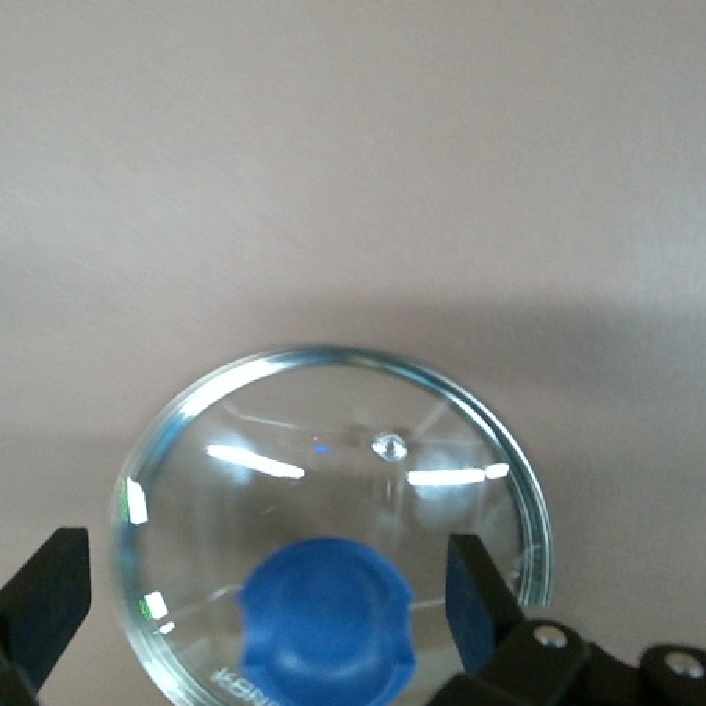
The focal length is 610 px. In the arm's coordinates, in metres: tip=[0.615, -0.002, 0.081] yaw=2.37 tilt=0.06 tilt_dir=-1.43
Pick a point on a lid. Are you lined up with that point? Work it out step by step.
Lid: at (293, 495)
Where the gripper would land: (291, 481)
Offset right in the picture ≈ 0.001 m
Offset up in the picture ≈ -0.006 m
Picture right, in the arm's axes = (cos(yaw), sin(yaw)) = (cos(2.37), sin(2.37)) = (-0.717, 0.697)
Picture up, in the arm's axes = (-sin(yaw), cos(yaw)) = (-0.697, -0.717)
Move = offset right × picture right + offset up × picture up = 0.001 × (-0.717, 0.697) + (-0.006) × (-0.697, -0.717) = (0.003, 0.005) m
Goal = tip + move = (0.615, -0.002) + (0.003, 0.005) = (0.618, 0.003) m
Distance to move = √(0.003² + 0.005²) = 0.006 m
Lined up (within 0.02 m)? 0.006 < 0.02, so yes
